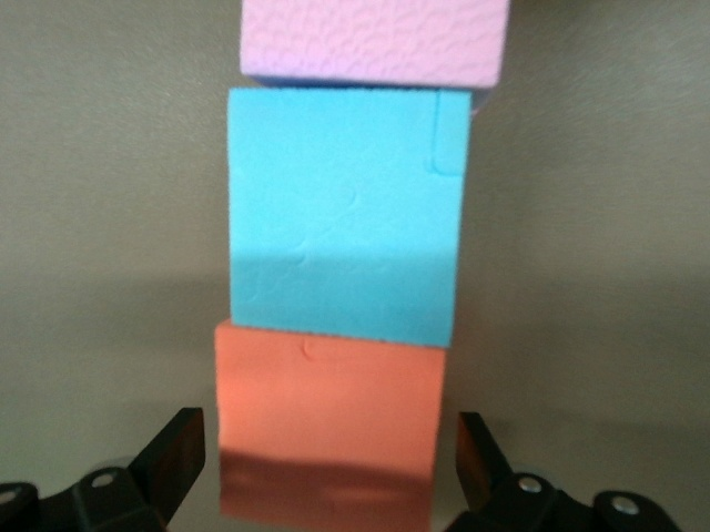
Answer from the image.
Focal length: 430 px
Measured from the fingertips in the gripper frame, the blocks at (345, 237) lies 0.7 cm to the right, 7.5 cm up and 5.4 cm back.
